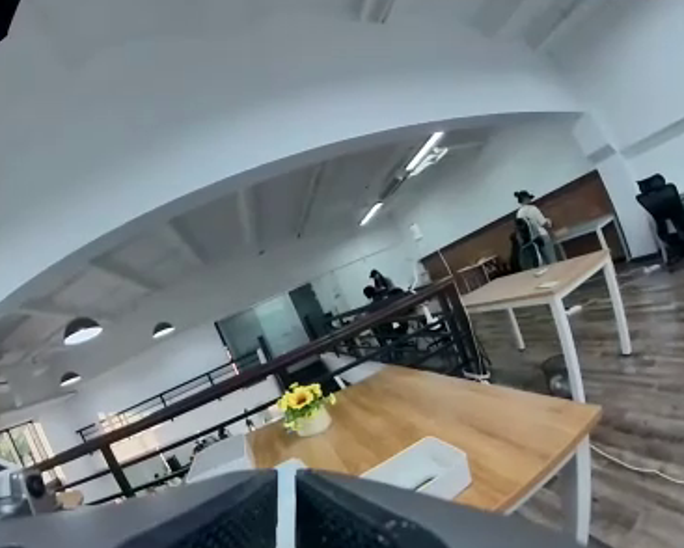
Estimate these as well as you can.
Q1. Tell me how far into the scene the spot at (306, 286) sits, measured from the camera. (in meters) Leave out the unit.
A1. 7.22

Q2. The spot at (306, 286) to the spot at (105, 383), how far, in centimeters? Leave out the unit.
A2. 577

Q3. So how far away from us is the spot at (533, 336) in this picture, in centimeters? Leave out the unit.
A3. 283

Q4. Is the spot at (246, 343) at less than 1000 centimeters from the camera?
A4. Yep.

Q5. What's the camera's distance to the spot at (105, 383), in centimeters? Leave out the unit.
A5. 495

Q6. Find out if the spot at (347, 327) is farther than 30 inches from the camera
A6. Yep.

